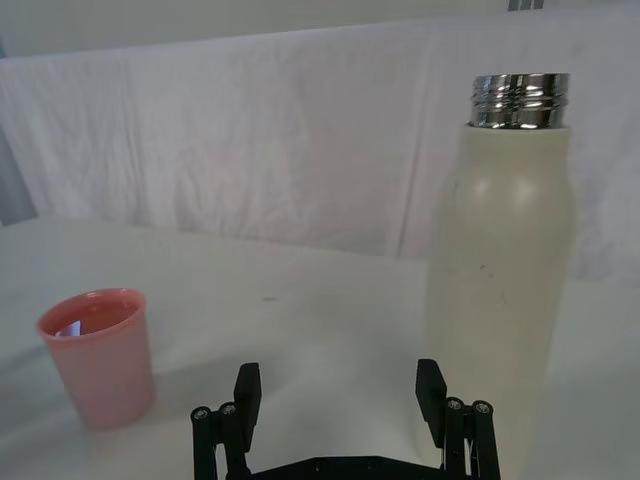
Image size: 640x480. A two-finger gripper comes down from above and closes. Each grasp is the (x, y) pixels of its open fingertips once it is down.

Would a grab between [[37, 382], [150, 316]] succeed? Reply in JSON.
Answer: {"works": true}

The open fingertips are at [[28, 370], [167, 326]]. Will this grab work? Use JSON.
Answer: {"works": true}

